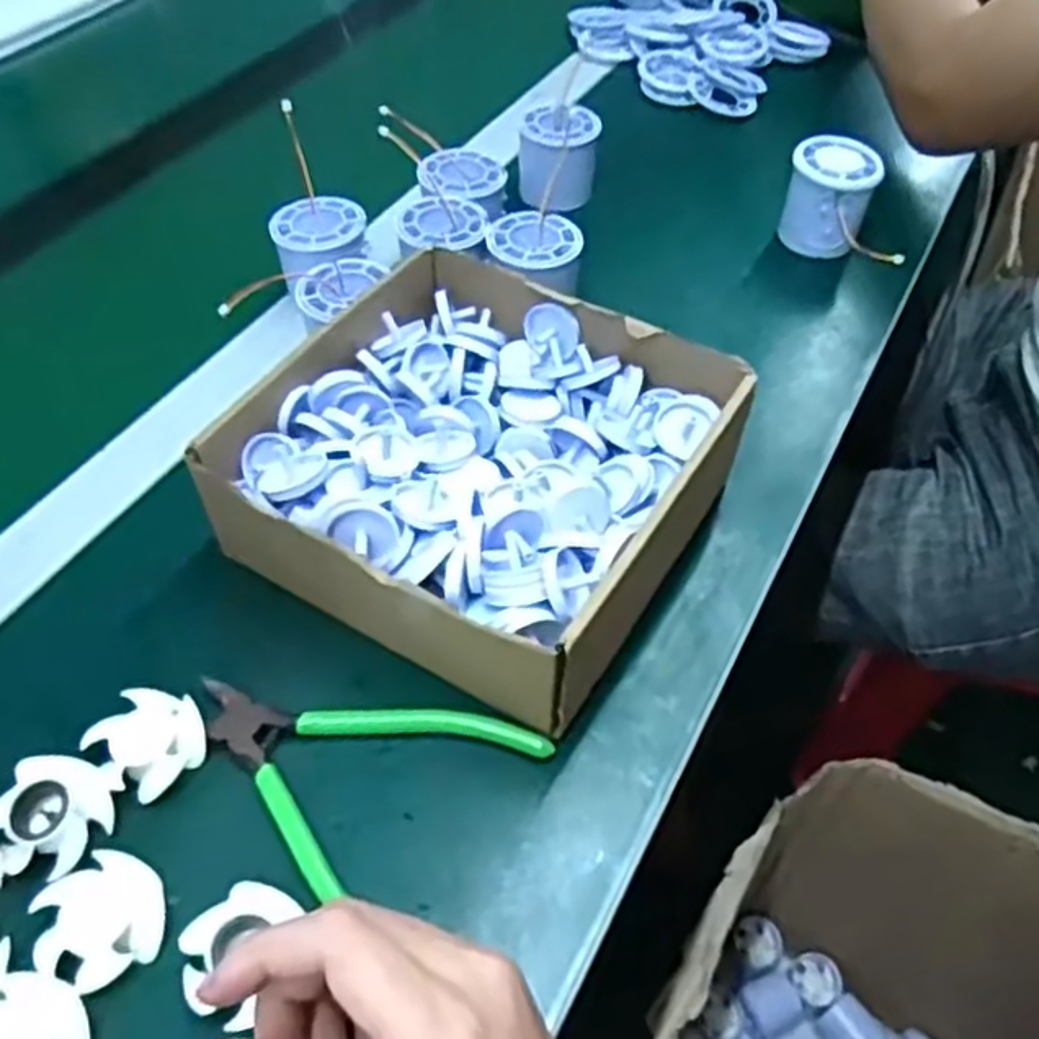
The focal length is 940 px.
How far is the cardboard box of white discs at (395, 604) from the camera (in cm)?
45.3
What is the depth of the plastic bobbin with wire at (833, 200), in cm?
61.2
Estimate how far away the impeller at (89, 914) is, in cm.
33.8
